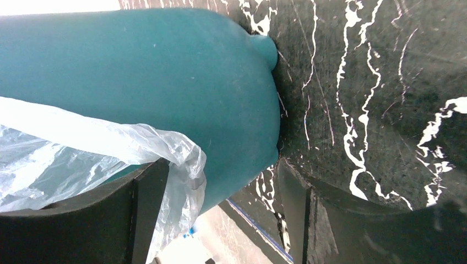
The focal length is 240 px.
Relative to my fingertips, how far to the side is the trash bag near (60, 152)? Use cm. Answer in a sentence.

The side offset from the fingertips to the trash bag works out to 8.8 centimetres to the left.

